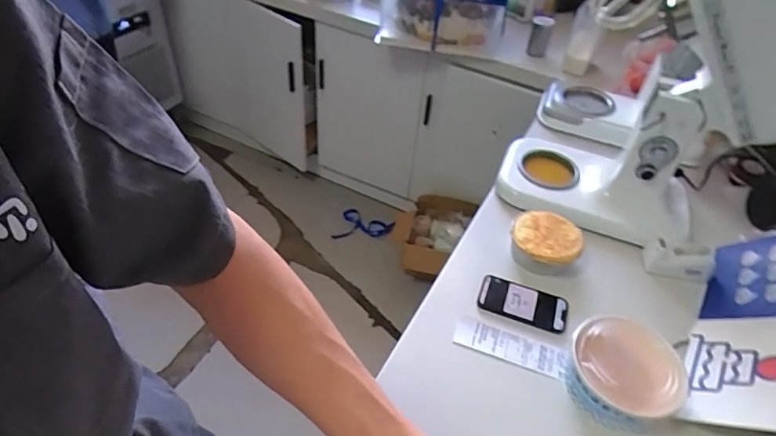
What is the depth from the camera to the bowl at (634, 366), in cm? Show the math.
Edge pixels: (565, 373), (686, 373)
Actual size across the view ≈ 17.8 cm
Apparent size = 686 - 565 = 121 px
Focal length ≈ 500 px
Distance = focal length × actual size / apparent size = 500 × 17.8 / 121 = 73.6 cm
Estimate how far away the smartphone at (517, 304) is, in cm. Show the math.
Edge pixels: (479, 289), (567, 318)
Actual size across the view ≈ 15.7 cm
Apparent size = √((567 - 479)² + (318 - 289)²) = 93 px
Distance = focal length × actual size / apparent size = 500 × 15.7 / 93 = 84.4 cm
